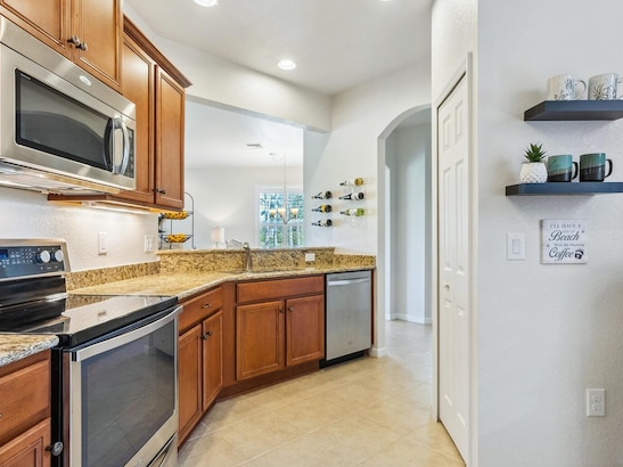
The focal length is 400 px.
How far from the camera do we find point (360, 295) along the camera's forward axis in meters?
3.74

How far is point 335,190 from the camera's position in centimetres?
433

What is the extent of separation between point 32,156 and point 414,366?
322 centimetres

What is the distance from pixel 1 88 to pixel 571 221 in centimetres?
214

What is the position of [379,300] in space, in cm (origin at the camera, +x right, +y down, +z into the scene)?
(67, 65, 393)

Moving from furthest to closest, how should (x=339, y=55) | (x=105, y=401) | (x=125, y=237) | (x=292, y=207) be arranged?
(x=292, y=207) > (x=339, y=55) > (x=125, y=237) > (x=105, y=401)

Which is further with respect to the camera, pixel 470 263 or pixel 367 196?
pixel 367 196

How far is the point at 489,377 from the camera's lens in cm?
177

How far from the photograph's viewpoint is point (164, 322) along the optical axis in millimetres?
1753

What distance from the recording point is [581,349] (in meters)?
1.74

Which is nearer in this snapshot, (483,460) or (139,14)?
(483,460)

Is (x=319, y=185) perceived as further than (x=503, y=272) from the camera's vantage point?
Yes

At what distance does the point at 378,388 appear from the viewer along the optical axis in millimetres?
3039

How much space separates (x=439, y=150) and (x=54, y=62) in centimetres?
201

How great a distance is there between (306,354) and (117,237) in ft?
5.65

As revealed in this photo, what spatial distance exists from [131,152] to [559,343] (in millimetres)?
2152

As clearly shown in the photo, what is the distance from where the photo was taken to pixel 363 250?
3.99 metres

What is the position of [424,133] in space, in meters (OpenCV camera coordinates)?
(1.47, -1.30, 5.27)

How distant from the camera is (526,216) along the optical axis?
1758 millimetres

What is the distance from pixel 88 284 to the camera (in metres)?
2.26

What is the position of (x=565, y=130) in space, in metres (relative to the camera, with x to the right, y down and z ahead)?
(1.10, -0.45, 1.74)

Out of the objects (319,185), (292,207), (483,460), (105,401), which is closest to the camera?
(105,401)

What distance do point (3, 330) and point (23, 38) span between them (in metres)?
0.92
